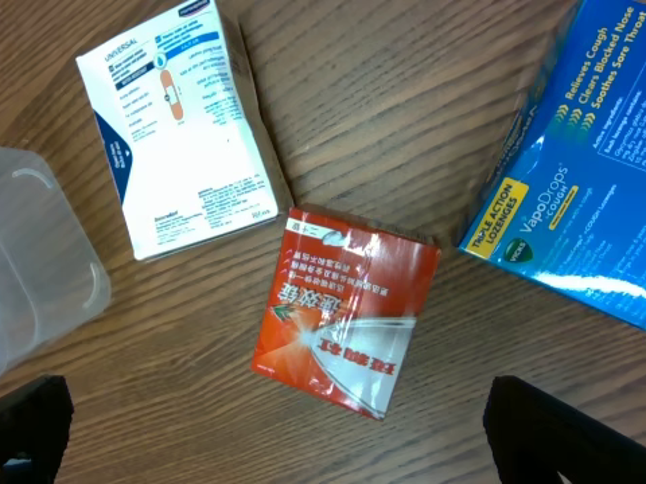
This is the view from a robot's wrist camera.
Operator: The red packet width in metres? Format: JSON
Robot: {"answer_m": 0.068}
